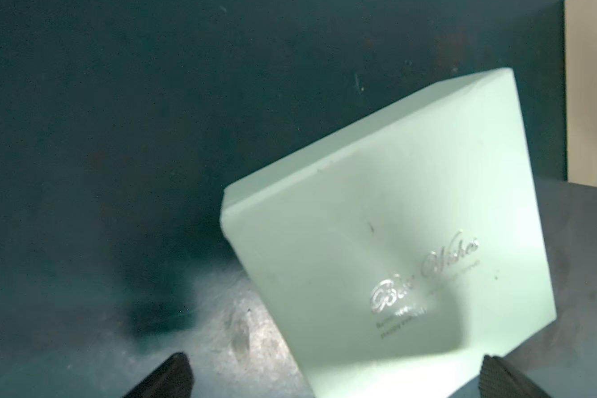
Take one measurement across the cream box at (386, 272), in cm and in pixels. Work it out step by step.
Physical span: about 8.9 cm
Edge pixels: (280, 331), (534, 192)
Span in pixels = sqrt((534 - 280)^2 + (331 - 192)^2) = 290 px
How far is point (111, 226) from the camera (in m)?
0.094
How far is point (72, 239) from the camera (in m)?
0.091
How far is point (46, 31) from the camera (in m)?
0.080
